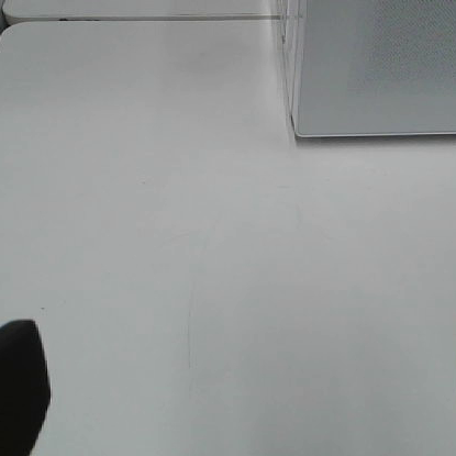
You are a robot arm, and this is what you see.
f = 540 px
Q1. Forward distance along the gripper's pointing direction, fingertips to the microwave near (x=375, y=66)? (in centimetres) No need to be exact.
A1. 38

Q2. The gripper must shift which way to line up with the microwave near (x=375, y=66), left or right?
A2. right

